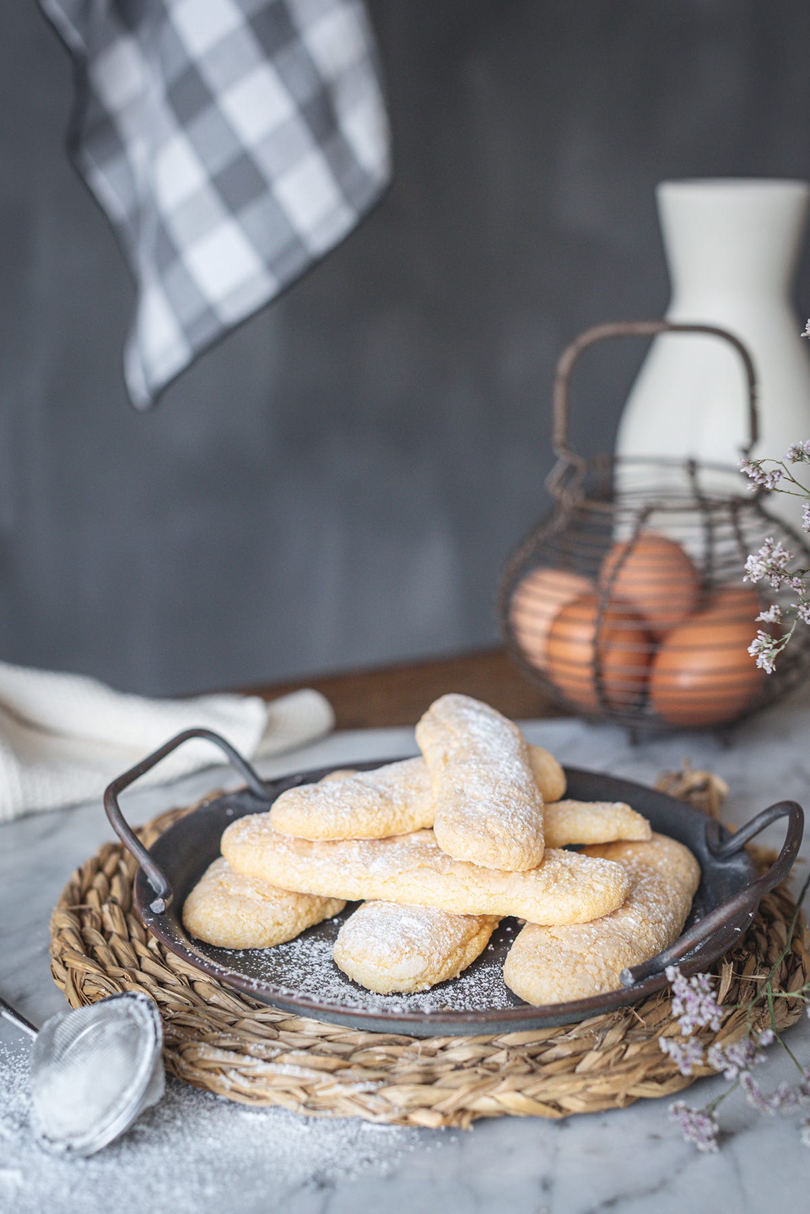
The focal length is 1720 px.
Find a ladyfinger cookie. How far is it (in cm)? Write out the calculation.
Pixel: (422, 875)
Endpoints: (223, 850), (623, 898)
Size in pixels = sqrt((623 - 223)^2 + (898 - 850)^2) = 403 px
Real size: about 10.9 cm
Distance = focal length * real size / size in pixels = 1720 * 10.9 / 403 = 46.5 cm
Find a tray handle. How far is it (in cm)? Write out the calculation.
Pixel: (146, 766)
Endpoints: (131, 854), (219, 734)
Size in pixels = sqrt((219 - 131)^2 + (854 - 734)^2) = 149 px
Real size: about 4.1 cm
Distance = focal length * real size / size in pixels = 1720 * 4.1 / 149 = 47.3 cm
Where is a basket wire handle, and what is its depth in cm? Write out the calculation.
Pixel: (629, 330)
Endpoints: (554, 420), (741, 342)
Size in pixels = sqrt((741 - 554)^2 + (420 - 342)^2) = 203 px
Real size: about 7.5 cm
Distance = focal length * real size / size in pixels = 1720 * 7.5 / 203 = 63.5 cm
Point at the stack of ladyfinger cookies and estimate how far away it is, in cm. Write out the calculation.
Pixel: (453, 869)
Endpoints: (217, 862), (697, 877)
Size in pixels = sqrt((697 - 217)^2 + (877 - 862)^2) = 480 px
Real size: about 13.1 cm
Distance = focal length * real size / size in pixels = 1720 * 13.1 / 480 = 46.9 cm
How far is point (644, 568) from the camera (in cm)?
65.0
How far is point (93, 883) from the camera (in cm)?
52.9
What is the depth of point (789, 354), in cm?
72.1
